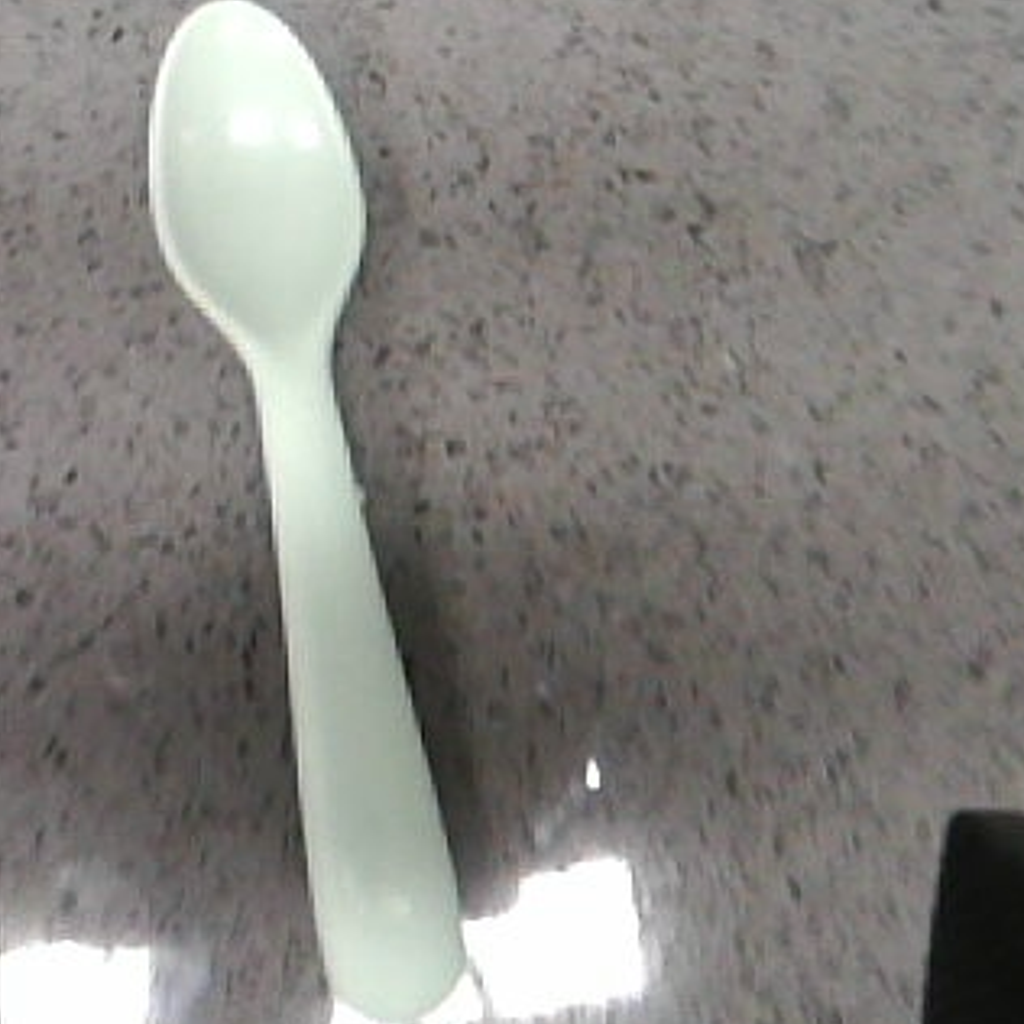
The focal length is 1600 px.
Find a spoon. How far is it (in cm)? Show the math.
Location: (251, 163)
Edges: (211, 5), (439, 1000)
Apparent size = √((439 - 211)² + (1000 - 5)²) = 1021 px
Real size ≈ 15.6 cm
Distance = focal length · real size / apparent size = 1600 · 15.6 / 1021 = 24.4 cm
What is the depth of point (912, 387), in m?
0.267
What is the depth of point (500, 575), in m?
0.256
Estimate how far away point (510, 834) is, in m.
0.252
